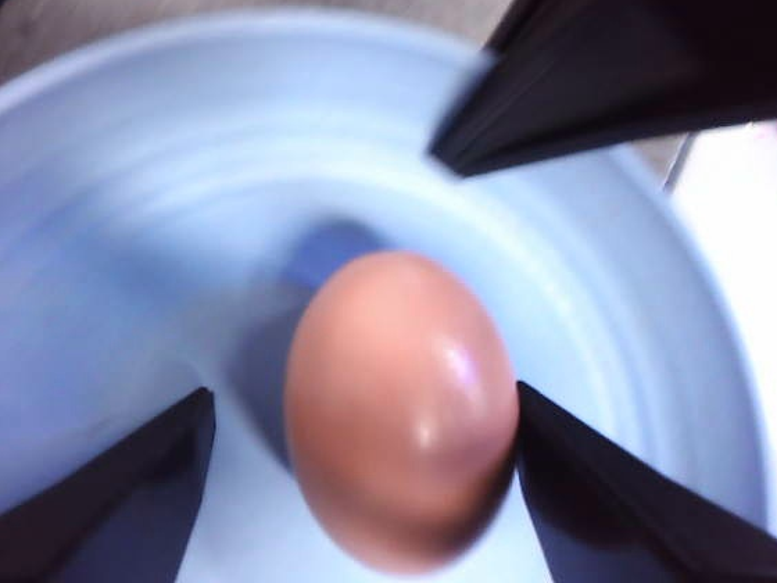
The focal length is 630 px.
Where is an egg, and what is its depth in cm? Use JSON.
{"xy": [401, 392], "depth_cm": 10.2}
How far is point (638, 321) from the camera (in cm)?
15.5
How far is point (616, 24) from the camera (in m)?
0.081
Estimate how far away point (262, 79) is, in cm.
12.7
